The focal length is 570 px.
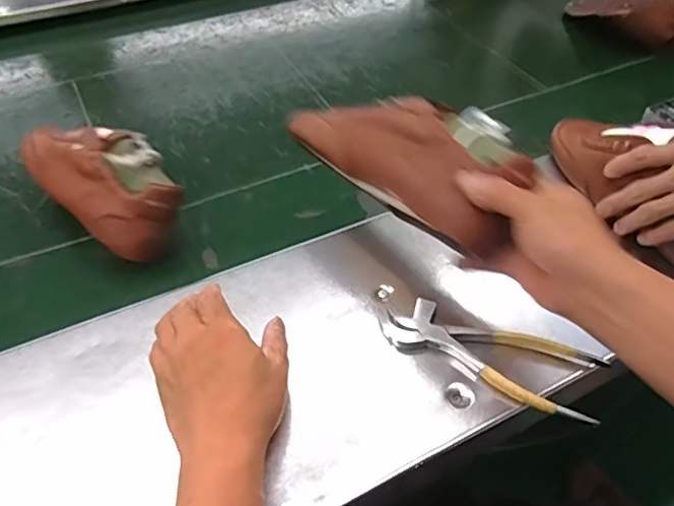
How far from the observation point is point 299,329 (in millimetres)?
509

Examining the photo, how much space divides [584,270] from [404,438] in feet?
0.607

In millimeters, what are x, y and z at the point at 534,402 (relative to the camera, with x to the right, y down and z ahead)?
(155, 118, 435)

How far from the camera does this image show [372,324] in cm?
50.3

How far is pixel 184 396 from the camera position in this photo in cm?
42.1

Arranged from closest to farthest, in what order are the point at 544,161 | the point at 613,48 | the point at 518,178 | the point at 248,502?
the point at 248,502 < the point at 518,178 < the point at 544,161 < the point at 613,48

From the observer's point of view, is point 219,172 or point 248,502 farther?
point 219,172

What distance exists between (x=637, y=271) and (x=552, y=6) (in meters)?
1.247

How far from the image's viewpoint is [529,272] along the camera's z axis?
1.332 feet

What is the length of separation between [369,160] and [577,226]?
178 mm

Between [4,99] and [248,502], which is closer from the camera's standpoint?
[248,502]

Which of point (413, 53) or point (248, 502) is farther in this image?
point (413, 53)

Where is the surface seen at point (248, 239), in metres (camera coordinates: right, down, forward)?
(-0.098, -0.015, 0.642)

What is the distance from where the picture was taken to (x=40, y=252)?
63.1 cm

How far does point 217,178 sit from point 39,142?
19.5 centimetres

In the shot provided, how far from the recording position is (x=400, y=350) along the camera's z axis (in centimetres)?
49.0

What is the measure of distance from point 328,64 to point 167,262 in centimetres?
45.2

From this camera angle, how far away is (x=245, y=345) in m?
0.433

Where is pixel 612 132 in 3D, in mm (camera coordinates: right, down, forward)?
(294, -128, 585)

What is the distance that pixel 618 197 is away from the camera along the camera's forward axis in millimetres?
536

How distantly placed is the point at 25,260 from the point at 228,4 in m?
0.717

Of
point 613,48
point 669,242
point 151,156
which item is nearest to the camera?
point 669,242

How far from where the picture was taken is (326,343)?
1.641 ft
